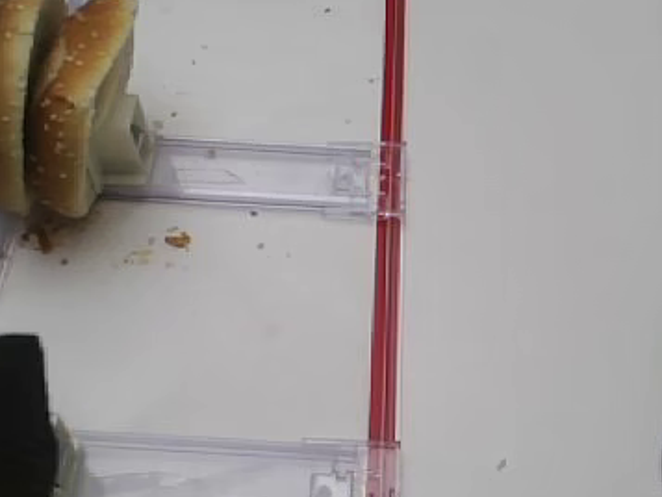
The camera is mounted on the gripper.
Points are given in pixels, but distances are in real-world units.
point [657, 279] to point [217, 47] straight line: 9 inches
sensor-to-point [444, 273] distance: 14 inches
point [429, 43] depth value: 17 inches
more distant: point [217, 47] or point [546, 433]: point [217, 47]
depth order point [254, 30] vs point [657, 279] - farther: point [254, 30]
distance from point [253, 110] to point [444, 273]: 5 inches
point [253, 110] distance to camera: 16 inches
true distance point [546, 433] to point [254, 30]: 9 inches
